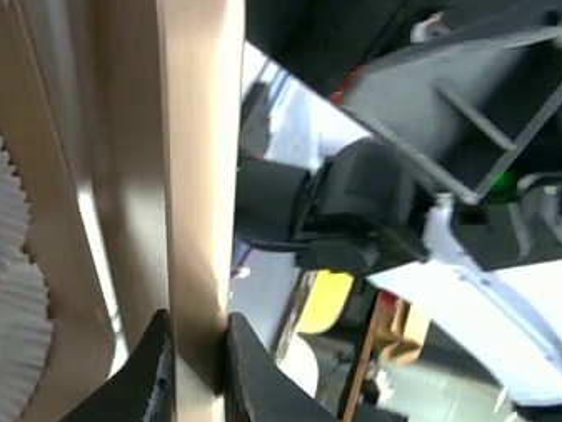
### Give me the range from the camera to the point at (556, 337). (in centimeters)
approximately 47.2 cm

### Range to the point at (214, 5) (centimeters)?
approximately 9.4 cm

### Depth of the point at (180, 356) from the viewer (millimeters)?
approximately 121 mm

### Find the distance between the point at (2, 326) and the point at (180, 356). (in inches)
approximately 6.5 in

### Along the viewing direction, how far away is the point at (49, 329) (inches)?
approximately 10.5 in

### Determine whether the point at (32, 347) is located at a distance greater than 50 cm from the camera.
no

